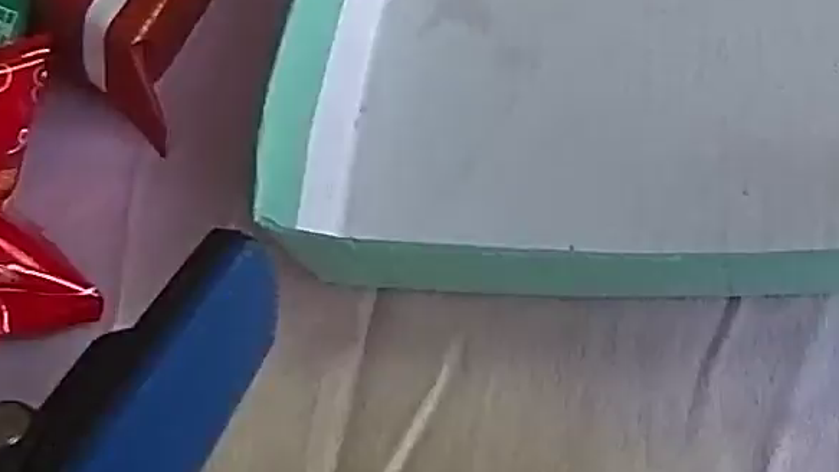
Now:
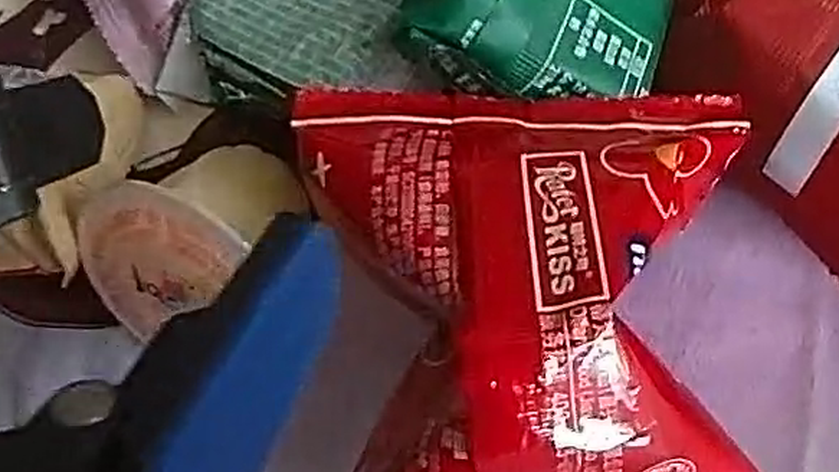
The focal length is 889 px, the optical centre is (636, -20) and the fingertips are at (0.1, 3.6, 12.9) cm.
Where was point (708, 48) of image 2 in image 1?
[40, 5]
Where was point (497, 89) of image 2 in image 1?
out of view
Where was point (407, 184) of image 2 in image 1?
out of view
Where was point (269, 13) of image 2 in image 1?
out of view
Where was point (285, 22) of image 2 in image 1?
out of view
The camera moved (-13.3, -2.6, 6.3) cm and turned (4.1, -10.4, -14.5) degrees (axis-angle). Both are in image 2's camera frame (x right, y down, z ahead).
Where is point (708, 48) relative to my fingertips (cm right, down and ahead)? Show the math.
In image 1: (40, 5)
Lens distortion: too large to triangulate
Depth by eye ≈ 16.2 cm
Right of the camera = (x - centre x) × depth / focal length = (708 - 636) × 16.2 / 889 = 1.3 cm
Down from the camera = (y - centre y) × depth / focal length = (48 - (-20)) × 16.2 / 889 = 1.2 cm
From the fingertips = (right, down, depth) - fingertips = (1.3, 1.2, 16.2) - (0.1, 3.6, 12.9) = (1.2, -2.4, 3.3) cm
Between the fingers? no
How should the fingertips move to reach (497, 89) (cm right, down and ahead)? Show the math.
In image 1: out of view, so can't triangulate
Depth by eye ≈ 15.0 cm
Right of the camera = (x - centre x) × depth / focal length = (497 - 636) × 15.0 / 889 = -2.3 cm
Down from the camera = (y - centre y) × depth / focal length = (89 - (-20)) × 15.0 / 889 = 1.8 cm
From the fingertips = (right, down, depth) - fingertips = (-2.3, 1.8, 15.0) - (0.1, 3.6, 12.9) = (-2.4, -1.8, 2.1) cm
Between the fingers? no
